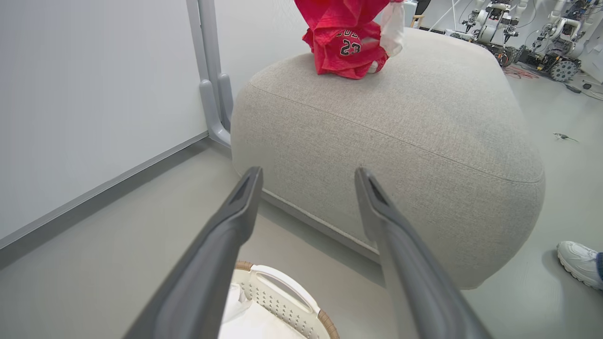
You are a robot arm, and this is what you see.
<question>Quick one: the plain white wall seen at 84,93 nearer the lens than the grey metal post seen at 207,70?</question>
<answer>yes</answer>
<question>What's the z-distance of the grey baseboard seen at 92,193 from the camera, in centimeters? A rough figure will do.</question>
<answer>55cm</answer>
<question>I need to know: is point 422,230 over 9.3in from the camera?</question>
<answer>yes</answer>
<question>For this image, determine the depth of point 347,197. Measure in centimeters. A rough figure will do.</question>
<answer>41cm</answer>
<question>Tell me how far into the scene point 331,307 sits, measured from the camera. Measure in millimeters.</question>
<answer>478mm</answer>
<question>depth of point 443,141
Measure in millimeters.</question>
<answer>336mm</answer>
